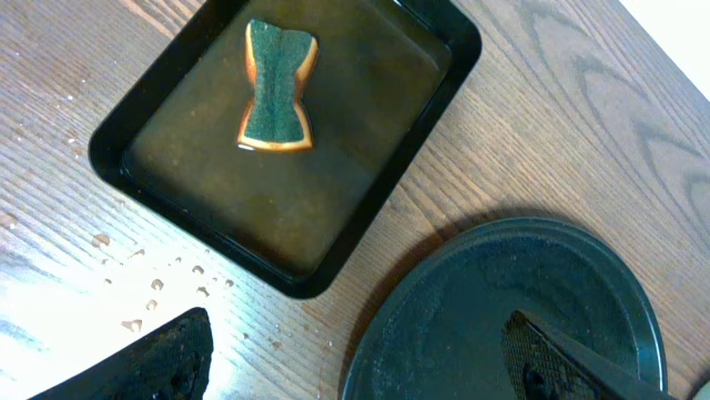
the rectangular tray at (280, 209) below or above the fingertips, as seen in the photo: above
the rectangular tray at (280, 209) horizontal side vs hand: left
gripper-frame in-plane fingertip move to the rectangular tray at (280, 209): 6 centimetres left and 6 centimetres down
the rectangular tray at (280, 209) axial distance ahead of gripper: 19 centimetres
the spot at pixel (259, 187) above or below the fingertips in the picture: above
